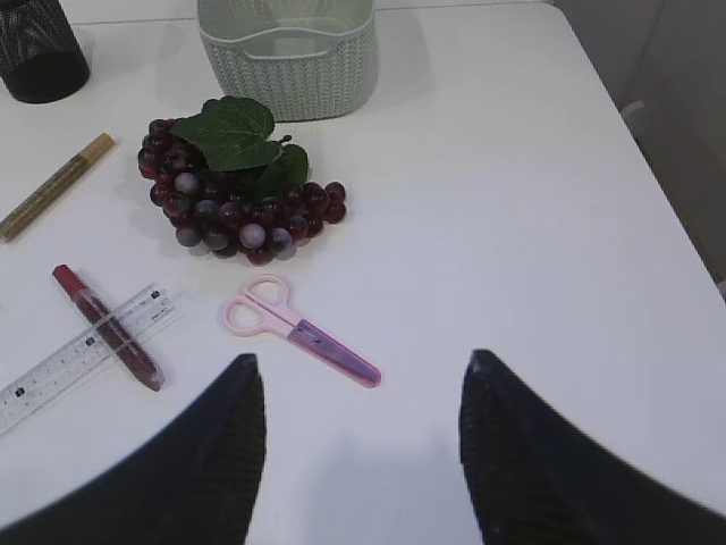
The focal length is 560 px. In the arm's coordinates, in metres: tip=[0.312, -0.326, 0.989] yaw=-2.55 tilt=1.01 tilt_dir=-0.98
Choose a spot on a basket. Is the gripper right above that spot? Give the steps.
Basket: pixel (286, 52)
Where the gripper would land: (354, 522)
Offset right in the picture: about -0.053 m
Offset up in the picture: about 0.342 m
Picture right, in the arm's axes = (cos(yaw), sin(yaw)) = (cos(-2.55), sin(-2.55)) = (-0.830, -0.558)
Picture up, in the arm's axes = (-sin(yaw), cos(yaw)) = (0.558, -0.830)
Move = offset right * picture right + offset up * picture up = -0.053 * (-0.830, -0.558) + 0.342 * (0.558, -0.830) = (0.235, -0.254) m
Target = tip + move = (0.312, -0.326) + (0.235, -0.254) = (0.547, -0.580) m
Length of the move = sqrt(0.235^2 + (-0.254)^2) = 0.346 m
Lined up (within 0.02 m)? 0.346 >= 0.02, so no
